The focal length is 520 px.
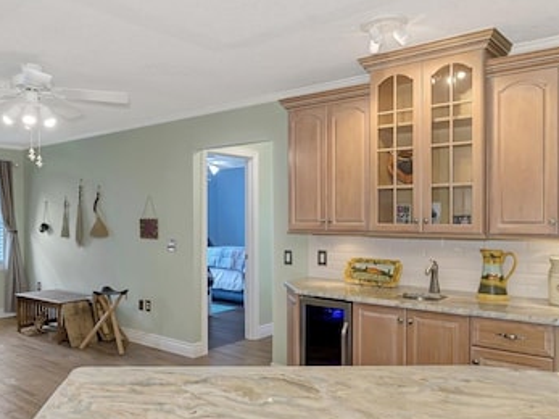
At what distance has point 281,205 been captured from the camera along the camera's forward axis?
4674 mm

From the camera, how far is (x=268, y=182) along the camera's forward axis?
6.55 meters

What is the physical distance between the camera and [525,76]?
3.32 metres

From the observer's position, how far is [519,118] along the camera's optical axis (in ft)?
11.0

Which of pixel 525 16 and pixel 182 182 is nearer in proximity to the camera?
pixel 525 16

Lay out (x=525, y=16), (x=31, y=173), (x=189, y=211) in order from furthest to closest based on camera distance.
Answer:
(x=31, y=173), (x=189, y=211), (x=525, y=16)

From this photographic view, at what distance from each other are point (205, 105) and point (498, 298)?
9.83 feet

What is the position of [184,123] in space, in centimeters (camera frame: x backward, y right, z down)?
(-535, -101, -90)

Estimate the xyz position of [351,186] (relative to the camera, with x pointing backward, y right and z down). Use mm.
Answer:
(-3936, 506, -171)

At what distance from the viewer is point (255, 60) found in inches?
142

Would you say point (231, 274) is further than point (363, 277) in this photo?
Yes

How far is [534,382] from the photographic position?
170cm

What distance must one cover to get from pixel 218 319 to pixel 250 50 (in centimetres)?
454

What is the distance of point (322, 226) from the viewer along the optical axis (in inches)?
160

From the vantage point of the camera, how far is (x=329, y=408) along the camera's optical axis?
4.58ft

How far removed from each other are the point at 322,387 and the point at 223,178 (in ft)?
25.5

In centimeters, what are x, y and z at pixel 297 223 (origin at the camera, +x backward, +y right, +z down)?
(-422, 12, 11)

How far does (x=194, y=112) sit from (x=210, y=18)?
2432 millimetres

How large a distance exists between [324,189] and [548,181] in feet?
4.70

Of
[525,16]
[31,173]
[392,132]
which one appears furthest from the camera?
[31,173]

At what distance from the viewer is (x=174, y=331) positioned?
549 centimetres

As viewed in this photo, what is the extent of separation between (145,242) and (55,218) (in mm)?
1896

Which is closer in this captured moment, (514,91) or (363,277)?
(514,91)
